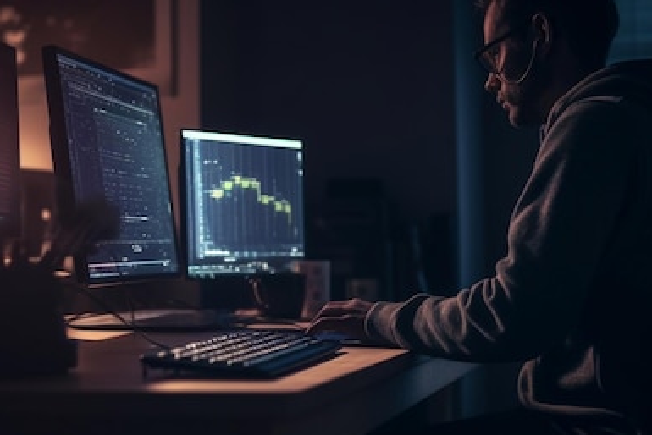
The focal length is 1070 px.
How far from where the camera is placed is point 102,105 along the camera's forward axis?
197 centimetres

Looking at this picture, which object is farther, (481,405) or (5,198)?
(481,405)

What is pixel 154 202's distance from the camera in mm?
2168

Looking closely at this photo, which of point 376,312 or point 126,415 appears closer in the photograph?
point 126,415

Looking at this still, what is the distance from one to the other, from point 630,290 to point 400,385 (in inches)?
14.6

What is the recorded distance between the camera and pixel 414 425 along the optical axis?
251cm

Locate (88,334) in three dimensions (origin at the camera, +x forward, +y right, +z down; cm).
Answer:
(192, -43, 21)

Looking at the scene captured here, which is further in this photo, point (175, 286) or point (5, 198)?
point (175, 286)

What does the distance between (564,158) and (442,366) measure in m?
0.61

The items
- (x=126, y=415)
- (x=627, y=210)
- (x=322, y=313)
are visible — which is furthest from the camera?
(x=322, y=313)

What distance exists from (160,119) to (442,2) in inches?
42.0

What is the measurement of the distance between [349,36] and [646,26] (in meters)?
0.91

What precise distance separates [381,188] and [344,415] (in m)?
1.66

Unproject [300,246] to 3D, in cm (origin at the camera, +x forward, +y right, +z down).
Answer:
(270, -6, 7)

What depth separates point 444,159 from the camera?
9.75 feet

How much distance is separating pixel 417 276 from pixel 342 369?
4.59 feet

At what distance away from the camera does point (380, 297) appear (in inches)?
107

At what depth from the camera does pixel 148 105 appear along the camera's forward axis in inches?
87.5

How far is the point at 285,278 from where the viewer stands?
7.76 ft

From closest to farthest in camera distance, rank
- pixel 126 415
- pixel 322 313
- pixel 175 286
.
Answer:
pixel 126 415 → pixel 322 313 → pixel 175 286

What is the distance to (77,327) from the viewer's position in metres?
2.04

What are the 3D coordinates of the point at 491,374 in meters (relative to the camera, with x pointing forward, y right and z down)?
(3.28, 0.51, 0.48)

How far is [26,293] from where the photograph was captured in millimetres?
1241
